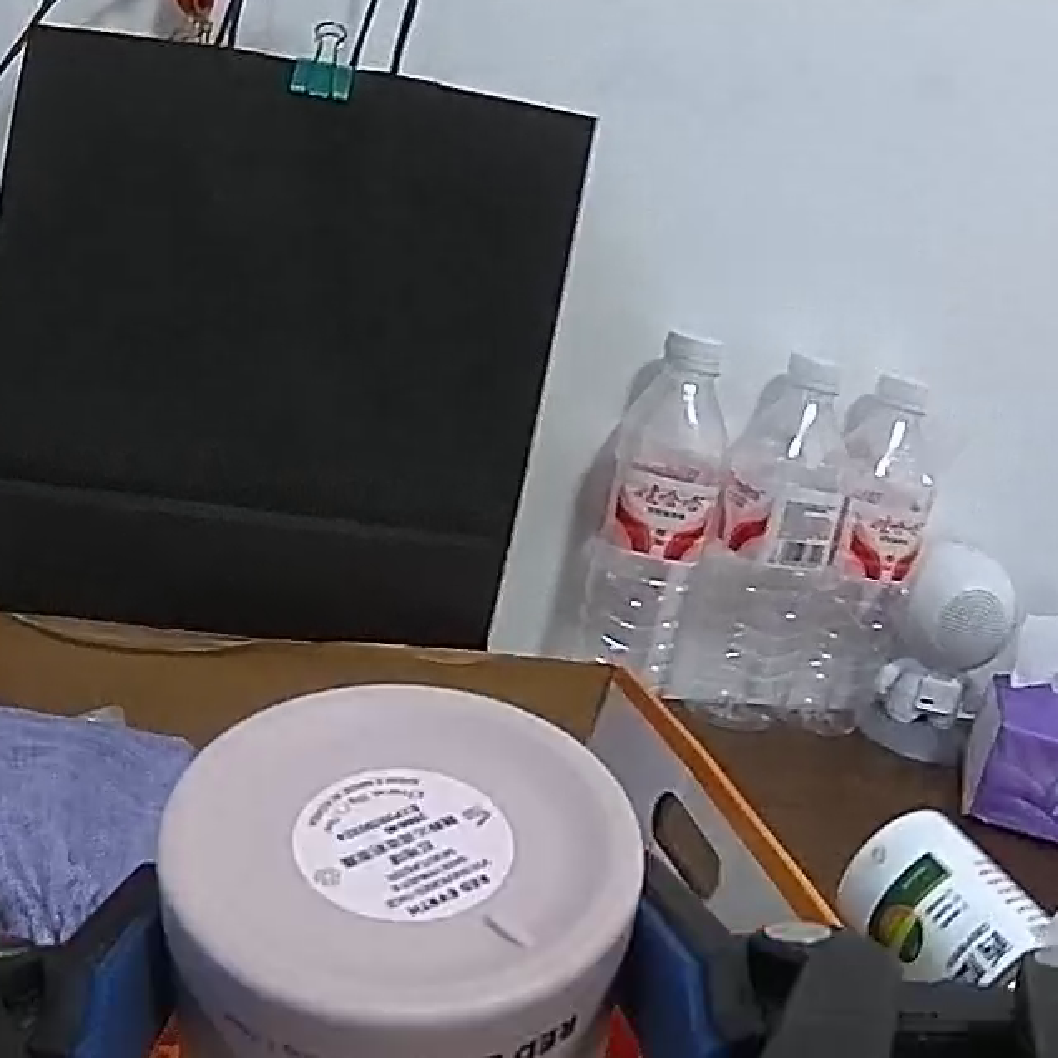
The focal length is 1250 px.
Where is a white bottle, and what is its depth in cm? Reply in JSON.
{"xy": [673, 442], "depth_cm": 67.7}
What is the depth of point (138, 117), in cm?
49.8
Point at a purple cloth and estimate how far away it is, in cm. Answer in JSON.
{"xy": [55, 801], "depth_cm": 40.8}
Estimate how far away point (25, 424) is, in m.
0.531
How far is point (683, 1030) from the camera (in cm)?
11.1
